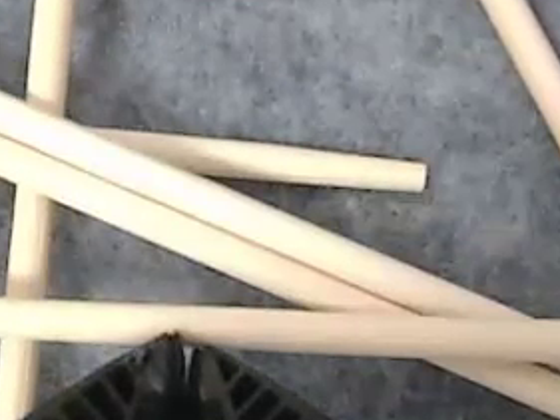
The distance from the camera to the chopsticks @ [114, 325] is 121 millimetres.
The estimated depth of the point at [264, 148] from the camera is 138 millimetres.
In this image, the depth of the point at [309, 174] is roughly 137 millimetres.
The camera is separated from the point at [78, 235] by 141 millimetres.
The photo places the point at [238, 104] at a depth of 143 millimetres.
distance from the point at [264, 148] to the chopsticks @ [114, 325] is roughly 36 millimetres
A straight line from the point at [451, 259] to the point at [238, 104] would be 41 millimetres long.
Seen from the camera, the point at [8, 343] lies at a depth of 131 millimetres.
